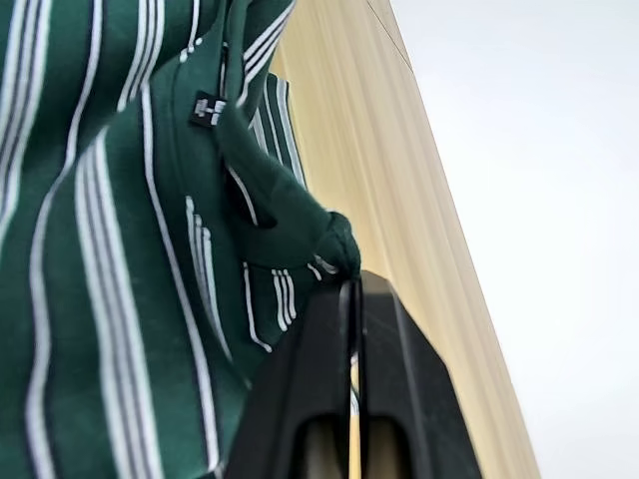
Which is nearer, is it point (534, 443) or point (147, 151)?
point (147, 151)

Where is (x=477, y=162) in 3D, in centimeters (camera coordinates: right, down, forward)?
(32.5, -20.8, 65.3)

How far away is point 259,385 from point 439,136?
2.508ft

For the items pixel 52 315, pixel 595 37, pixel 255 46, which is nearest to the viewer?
pixel 52 315

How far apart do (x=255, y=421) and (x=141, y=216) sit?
106 mm

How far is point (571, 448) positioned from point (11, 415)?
759 mm

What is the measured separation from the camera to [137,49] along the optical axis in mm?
137

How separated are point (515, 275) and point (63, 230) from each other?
2.253ft

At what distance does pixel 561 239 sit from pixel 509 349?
232mm

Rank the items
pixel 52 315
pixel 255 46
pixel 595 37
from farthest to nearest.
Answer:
1. pixel 595 37
2. pixel 255 46
3. pixel 52 315

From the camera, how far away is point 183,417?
114 mm

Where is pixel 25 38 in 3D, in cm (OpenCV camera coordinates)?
(-11.2, -8.2, 10.9)

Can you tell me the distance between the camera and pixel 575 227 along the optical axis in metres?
0.55

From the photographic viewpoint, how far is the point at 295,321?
0.226 feet

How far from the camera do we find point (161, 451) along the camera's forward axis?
10.8 cm

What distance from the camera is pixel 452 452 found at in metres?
0.05

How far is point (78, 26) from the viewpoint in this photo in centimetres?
12.1

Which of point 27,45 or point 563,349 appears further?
point 563,349

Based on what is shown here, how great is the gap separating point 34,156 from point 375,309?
5.46 inches

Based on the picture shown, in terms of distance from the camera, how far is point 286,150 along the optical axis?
24.7 cm

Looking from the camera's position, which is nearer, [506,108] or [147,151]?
[147,151]

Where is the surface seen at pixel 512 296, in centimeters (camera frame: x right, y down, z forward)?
(37.2, 7.6, 60.8)

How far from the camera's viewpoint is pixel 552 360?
564 mm
